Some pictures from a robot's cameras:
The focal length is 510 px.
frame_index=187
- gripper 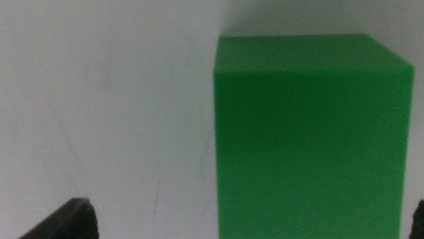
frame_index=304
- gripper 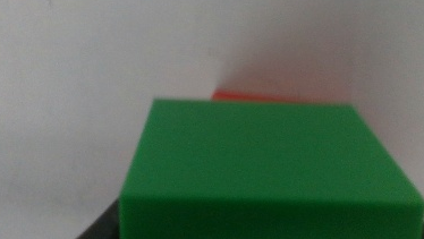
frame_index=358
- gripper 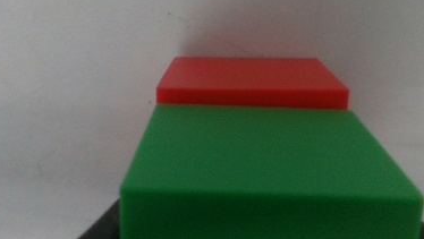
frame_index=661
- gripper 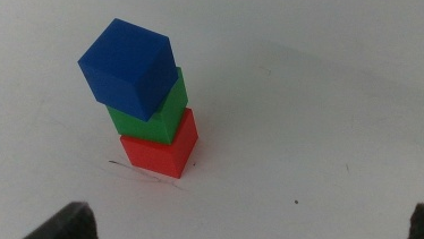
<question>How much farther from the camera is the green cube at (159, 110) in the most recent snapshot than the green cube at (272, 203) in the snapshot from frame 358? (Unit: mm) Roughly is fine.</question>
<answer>316</answer>
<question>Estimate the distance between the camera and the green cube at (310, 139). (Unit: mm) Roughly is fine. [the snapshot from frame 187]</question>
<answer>131</answer>
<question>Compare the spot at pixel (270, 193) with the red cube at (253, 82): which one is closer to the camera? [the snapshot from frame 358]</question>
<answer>spot at pixel (270, 193)</answer>
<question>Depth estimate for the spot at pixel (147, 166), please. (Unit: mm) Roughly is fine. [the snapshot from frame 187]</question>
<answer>183</answer>
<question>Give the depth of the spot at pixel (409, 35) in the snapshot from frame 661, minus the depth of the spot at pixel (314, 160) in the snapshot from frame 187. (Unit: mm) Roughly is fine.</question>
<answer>425</answer>
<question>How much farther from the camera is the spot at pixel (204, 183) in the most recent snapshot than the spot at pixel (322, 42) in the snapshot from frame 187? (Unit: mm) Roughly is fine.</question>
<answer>322</answer>
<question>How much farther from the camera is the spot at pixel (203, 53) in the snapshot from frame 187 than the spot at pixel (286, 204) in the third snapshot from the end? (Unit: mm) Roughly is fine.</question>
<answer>78</answer>
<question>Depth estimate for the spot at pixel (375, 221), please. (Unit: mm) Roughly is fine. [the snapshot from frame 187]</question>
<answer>138</answer>
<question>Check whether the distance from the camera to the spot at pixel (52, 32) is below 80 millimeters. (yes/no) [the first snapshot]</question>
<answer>No</answer>
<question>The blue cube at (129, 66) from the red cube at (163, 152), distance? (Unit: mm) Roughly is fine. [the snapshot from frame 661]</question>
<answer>103</answer>
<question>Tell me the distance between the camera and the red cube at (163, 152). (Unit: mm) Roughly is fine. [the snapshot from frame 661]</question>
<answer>449</answer>
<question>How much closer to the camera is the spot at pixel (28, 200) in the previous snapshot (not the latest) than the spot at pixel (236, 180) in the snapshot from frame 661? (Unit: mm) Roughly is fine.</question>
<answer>290</answer>
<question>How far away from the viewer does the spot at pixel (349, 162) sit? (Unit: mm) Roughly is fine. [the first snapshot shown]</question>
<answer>132</answer>
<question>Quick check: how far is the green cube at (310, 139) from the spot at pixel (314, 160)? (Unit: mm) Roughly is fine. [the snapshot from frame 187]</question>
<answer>6</answer>
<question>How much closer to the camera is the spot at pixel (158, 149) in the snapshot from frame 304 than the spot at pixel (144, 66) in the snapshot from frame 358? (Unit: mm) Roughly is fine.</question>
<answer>62</answer>
